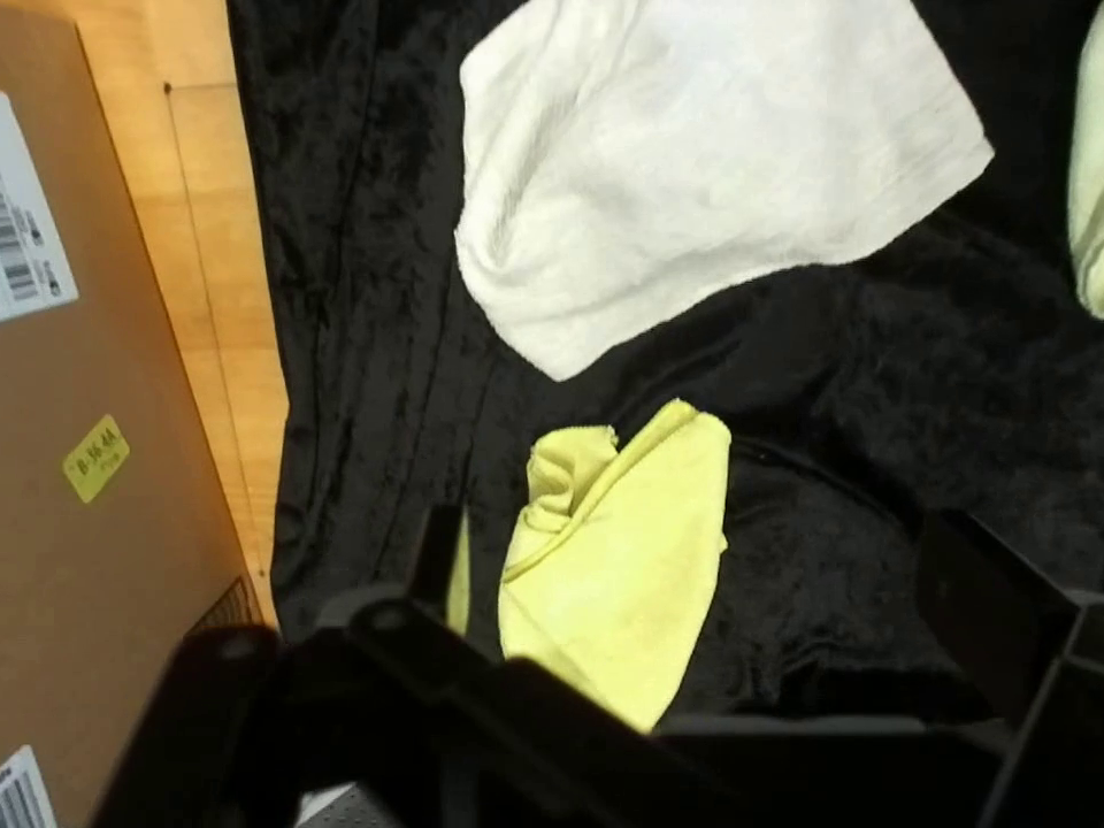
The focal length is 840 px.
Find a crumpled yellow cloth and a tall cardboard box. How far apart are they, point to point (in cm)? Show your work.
Crumpled yellow cloth: pixel (626, 574), depth ≈ 47.2 cm
Tall cardboard box: pixel (27, 518), depth ≈ 37.6 cm
Offset across the image ≈ 28.1 cm
Depth offset = 47.2 - 37.6 = 9.6 cm
Straight-line distance = √(offset across the image² + depth offset²) = √(28.1² + 9.6²) = 29.7 cm
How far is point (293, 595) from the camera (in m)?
0.552
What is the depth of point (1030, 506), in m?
0.484
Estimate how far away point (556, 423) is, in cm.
50.4
